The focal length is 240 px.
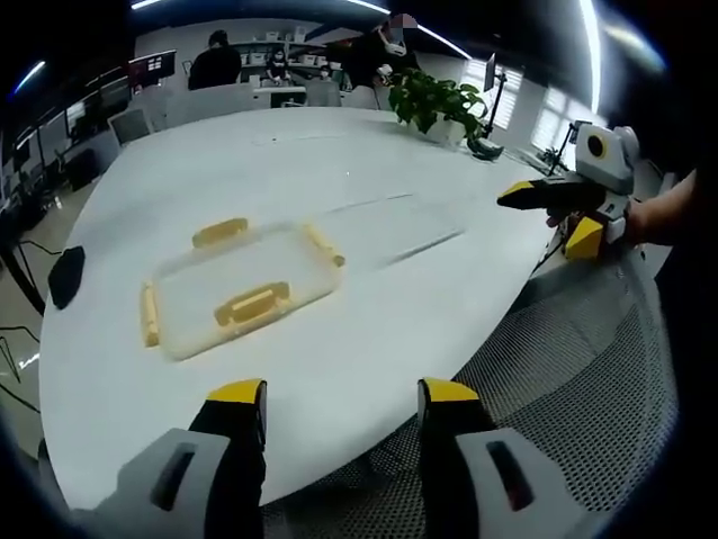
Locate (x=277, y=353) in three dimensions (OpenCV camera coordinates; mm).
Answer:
(-60, 62, 161)

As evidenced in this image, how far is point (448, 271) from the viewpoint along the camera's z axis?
257 millimetres

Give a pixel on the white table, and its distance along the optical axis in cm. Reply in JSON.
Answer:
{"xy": [337, 156], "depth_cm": 45.1}

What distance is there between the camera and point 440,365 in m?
0.17

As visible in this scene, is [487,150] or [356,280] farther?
[487,150]

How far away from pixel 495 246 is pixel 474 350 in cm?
20.0

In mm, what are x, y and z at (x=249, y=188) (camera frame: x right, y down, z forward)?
(-165, -122, 318)

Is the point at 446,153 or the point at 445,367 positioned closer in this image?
the point at 445,367

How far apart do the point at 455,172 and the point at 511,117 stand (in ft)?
16.66

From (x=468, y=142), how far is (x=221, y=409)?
1.11m

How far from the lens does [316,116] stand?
30.87 inches

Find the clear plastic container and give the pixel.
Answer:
[241, 286]

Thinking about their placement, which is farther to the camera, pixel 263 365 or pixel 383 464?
pixel 263 365

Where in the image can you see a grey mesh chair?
(562, 359)

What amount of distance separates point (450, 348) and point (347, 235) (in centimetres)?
16.4

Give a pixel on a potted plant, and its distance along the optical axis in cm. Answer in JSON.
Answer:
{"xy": [432, 102], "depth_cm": 65.0}

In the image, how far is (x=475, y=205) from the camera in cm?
41.5

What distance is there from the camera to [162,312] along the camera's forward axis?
0.16 meters

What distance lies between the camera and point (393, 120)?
36.81 inches

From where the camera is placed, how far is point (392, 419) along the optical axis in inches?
5.53

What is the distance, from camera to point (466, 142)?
871 millimetres
